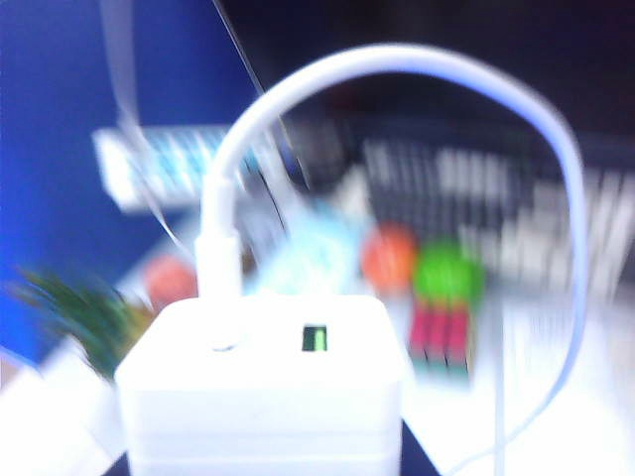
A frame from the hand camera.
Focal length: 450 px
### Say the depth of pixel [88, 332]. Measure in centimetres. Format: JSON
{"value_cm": 49.5}

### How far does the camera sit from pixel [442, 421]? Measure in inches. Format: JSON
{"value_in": 17.8}

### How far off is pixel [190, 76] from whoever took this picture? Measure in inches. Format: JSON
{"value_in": 28.7}

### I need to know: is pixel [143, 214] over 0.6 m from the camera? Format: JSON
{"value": true}

